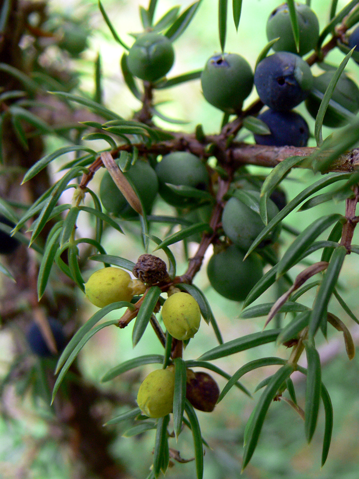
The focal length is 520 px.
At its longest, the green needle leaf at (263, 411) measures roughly 0.013 meters.
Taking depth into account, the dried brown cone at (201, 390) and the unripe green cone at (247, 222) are 0.024 meters apart.
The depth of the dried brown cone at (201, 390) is 0.069 meters.
